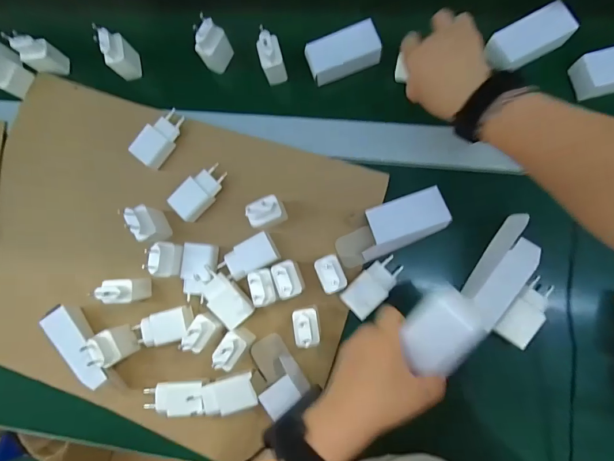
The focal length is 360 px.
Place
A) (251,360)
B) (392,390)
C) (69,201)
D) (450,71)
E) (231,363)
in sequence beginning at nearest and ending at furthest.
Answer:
(392,390)
(450,71)
(231,363)
(251,360)
(69,201)

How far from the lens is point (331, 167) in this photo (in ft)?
1.575

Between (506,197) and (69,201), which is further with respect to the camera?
(69,201)

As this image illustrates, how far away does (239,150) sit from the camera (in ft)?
1.527

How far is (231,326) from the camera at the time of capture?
426 millimetres

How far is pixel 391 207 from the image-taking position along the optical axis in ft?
1.353

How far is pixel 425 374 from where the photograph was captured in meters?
0.312

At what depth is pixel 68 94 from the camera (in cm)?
52.3

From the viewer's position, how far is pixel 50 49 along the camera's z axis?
0.501m

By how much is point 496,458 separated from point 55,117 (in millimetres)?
738

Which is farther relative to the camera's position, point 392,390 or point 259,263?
point 259,263

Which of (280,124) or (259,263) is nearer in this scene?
(259,263)

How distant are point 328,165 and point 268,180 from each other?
8.2 cm

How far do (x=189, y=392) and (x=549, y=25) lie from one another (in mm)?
611

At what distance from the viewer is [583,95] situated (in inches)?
16.98

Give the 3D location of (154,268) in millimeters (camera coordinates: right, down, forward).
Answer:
(-175, 44, 409)

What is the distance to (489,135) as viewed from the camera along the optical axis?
1.012ft

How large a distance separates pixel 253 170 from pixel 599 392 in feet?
1.611

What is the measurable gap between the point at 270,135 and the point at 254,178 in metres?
0.064

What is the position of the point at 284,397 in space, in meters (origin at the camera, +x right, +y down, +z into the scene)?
(-0.025, 0.187, 0.399)

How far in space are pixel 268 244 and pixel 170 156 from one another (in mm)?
188

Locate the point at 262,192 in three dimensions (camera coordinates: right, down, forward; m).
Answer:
(-0.061, -0.051, 0.483)

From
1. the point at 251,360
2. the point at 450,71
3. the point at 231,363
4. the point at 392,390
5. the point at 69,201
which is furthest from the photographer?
the point at 69,201
